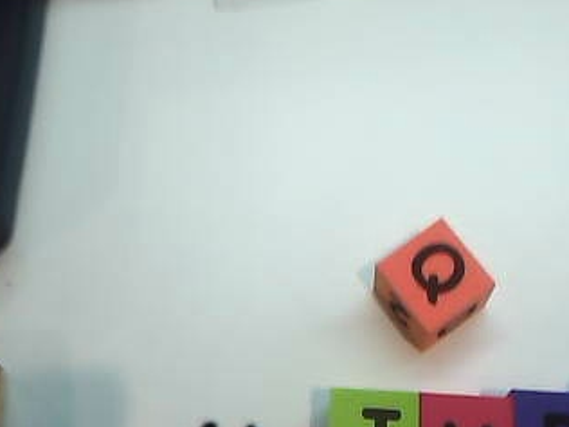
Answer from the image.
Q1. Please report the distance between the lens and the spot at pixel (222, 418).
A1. 517 millimetres

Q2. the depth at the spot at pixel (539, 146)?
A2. 557 millimetres

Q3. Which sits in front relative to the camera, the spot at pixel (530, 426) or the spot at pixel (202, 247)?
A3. The spot at pixel (530, 426)

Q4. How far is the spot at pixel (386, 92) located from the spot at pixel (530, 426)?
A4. 245 millimetres

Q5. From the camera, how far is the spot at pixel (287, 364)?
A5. 525 millimetres

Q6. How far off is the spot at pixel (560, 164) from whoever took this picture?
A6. 551 millimetres

